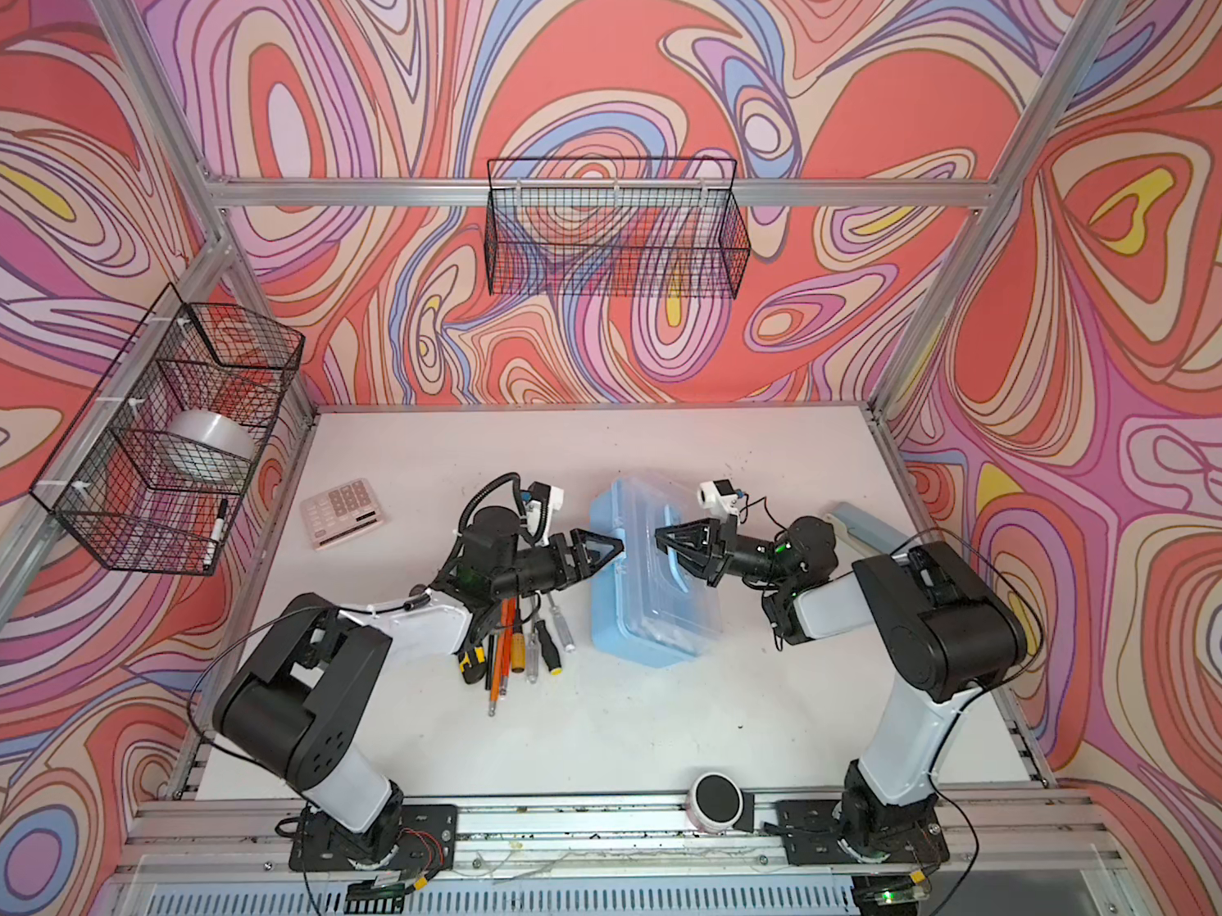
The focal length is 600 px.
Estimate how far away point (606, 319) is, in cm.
113.3
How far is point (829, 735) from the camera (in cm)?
83.5
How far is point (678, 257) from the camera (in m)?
1.05
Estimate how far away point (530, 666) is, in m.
0.88
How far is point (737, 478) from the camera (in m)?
1.13
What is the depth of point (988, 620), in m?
0.52
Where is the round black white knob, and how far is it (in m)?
(715, 801), 0.728 m
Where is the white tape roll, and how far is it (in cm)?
(214, 451), 71.3 cm
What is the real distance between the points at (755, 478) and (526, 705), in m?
0.59
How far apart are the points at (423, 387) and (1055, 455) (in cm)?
106.6
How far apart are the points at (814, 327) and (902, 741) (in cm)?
78.2
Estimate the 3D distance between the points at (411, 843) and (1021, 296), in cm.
112.1
